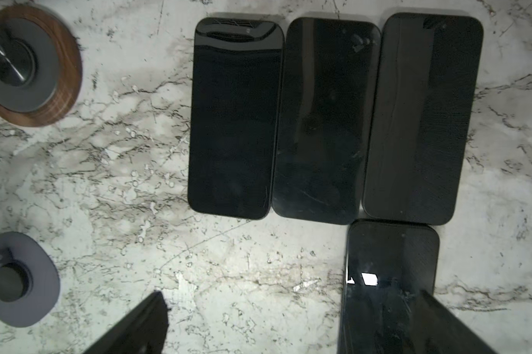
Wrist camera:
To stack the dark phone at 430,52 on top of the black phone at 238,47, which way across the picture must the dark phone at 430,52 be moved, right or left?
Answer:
left
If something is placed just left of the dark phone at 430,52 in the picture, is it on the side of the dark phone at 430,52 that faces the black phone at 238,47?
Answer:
yes
